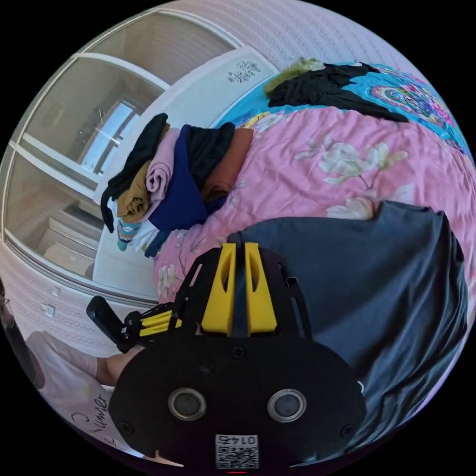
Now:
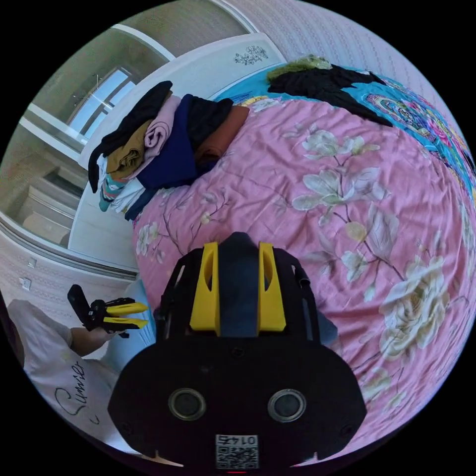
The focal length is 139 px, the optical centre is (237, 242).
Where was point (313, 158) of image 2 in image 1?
[335, 183]
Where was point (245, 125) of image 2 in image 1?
[251, 149]
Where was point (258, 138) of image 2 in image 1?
[268, 164]
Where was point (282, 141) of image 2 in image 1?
[295, 165]
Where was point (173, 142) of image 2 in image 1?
[177, 182]
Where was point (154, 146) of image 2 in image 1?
[157, 190]
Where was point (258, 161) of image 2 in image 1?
[271, 195]
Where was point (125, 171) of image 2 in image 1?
[135, 215]
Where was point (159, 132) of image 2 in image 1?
[158, 175]
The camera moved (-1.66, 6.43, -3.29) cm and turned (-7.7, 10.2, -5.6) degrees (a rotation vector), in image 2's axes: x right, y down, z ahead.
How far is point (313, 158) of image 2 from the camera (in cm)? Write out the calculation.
Match in image 1: (335, 183)
Lens distortion: too large to triangulate
Depth ≈ 23.5 cm
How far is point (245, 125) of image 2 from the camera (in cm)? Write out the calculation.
Match in image 1: (251, 149)
Lens distortion: too large to triangulate
Depth ≈ 37.4 cm
